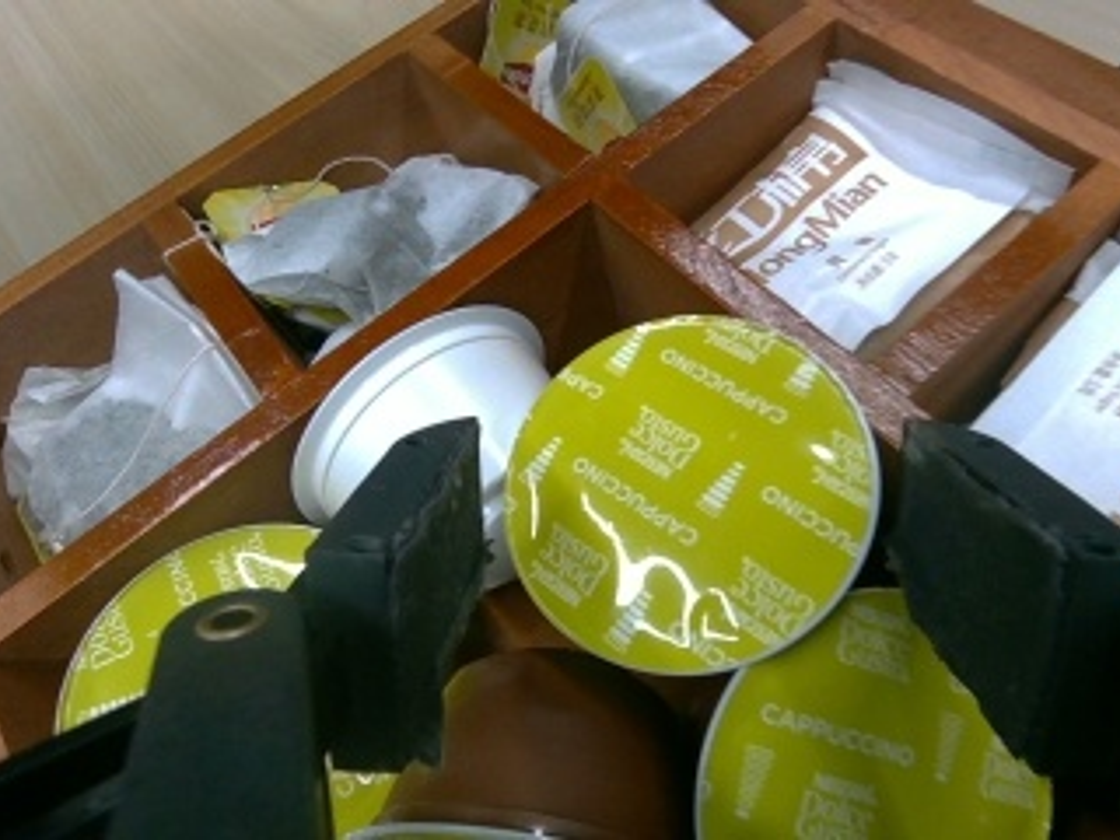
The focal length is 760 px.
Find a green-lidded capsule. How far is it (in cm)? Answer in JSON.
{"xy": [691, 491], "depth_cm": 10.5}
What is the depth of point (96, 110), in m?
0.250
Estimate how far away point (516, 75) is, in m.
0.178
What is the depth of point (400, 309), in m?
0.129
